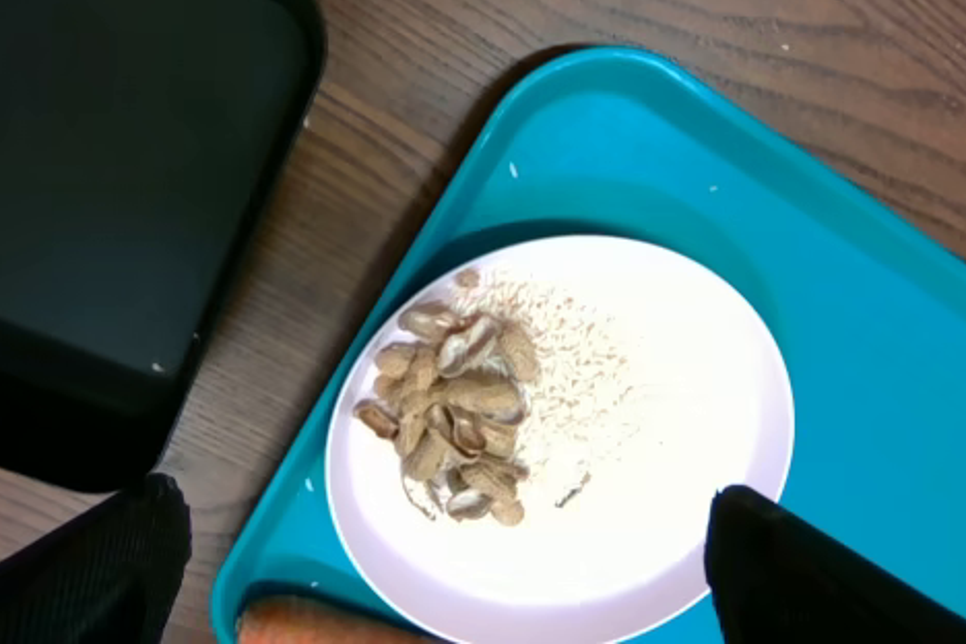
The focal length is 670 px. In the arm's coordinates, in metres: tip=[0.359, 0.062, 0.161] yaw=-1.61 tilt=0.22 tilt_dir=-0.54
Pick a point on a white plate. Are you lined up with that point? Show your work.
White plate: pixel (583, 583)
Spot straight below the gripper: (403, 257)
Gap right in the picture ≈ 0.079 m
Gap up in the picture ≈ -0.153 m
Picture right, in the arm's axes = (cos(yaw), sin(yaw)) = (cos(-1.61), sin(-1.61)) = (-0.039, -0.999)
Picture up, in the arm's axes = (-sin(yaw), cos(yaw)) = (0.999, -0.039)
Move = gap right · picture right + gap up · picture up = 0.079 · (-0.039, -0.999) + (-0.153) · (0.999, -0.039) = (-0.156, -0.073) m
New position = tip + move = (0.359, 0.062) + (-0.156, -0.073) = (0.203, -0.011) m
Length of the move = √((-0.156)² + (-0.073)²) = 0.172 m
Lined up (within 0.02 m)? 0.172 ≥ 0.02, so no
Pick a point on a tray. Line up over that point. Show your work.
Tray: pixel (950, 457)
Spot straight below the gripper: (403, 257)
Gap right in the picture ≈ 0.250 m
Gap up in the picture ≈ -0.101 m
Picture right, in the arm's axes = (cos(yaw), sin(yaw)) = (cos(-1.61), sin(-1.61)) = (-0.039, -0.999)
Picture up, in the arm's axes = (-sin(yaw), cos(yaw)) = (0.999, -0.039)
Move = gap right · picture right + gap up · picture up = 0.250 · (-0.039, -0.999) + (-0.101) · (0.999, -0.039) = (-0.111, -0.246) m
New position = tip + move = (0.359, 0.062) + (-0.111, -0.246) = (0.248, -0.184) m
Length of the move = √((-0.111)² + (-0.246)²) = 0.270 m
Already lined up (within 0.02 m)? 0.270 ≥ 0.02, so no
